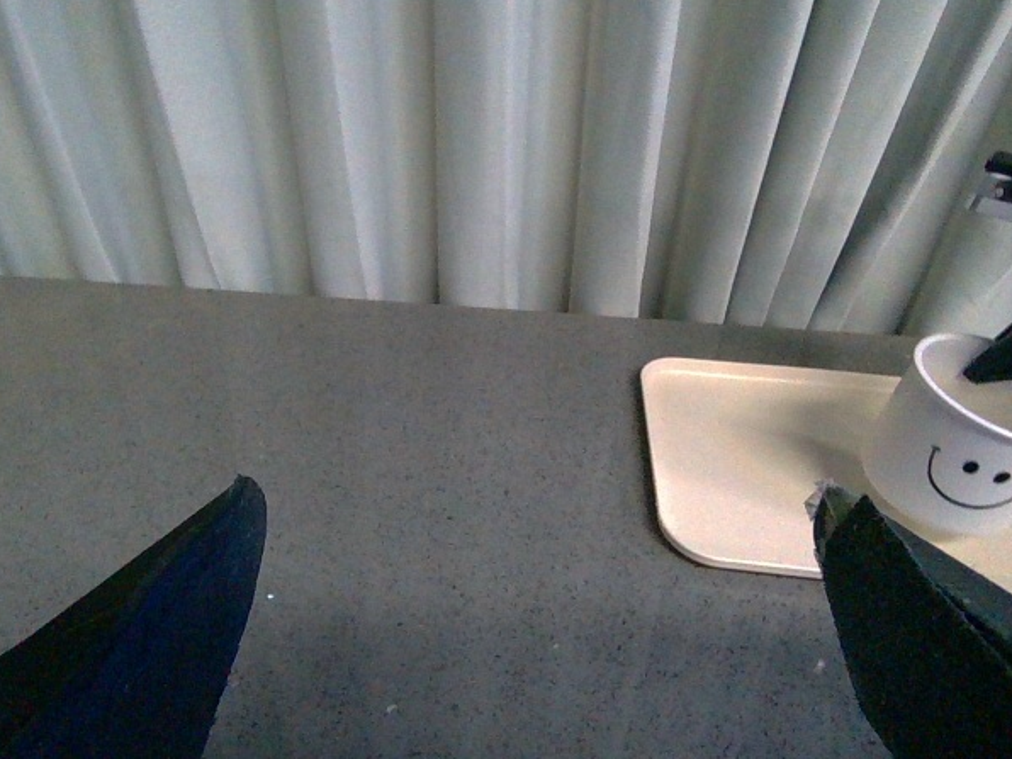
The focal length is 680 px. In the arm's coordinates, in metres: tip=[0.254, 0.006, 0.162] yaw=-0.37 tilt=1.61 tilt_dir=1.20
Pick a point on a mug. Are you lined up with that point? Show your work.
Mug: pixel (939, 454)
Where the gripper would land if lowered vertically: below the image
Error right in the image ≈ 0.244 m
Error up in the image ≈ 0.211 m
Image right, in the arm's axes = (cos(yaw), sin(yaw)) = (cos(-0.37), sin(-0.37)) = (0.932, -0.362)
Image up, in the arm's axes = (-sin(yaw), cos(yaw)) = (0.362, 0.932)
Move = error right · image right + error up · image up = 0.244 · (0.932, -0.362) + 0.211 · (0.362, 0.932) = (0.304, 0.108) m
New position = tip + move = (0.254, 0.006) + (0.304, 0.108) = (0.558, 0.114) m
Distance to move = √(0.304² + 0.108²) = 0.323 m
Lined up (within 0.02 m)? 0.323 ≥ 0.02, so no
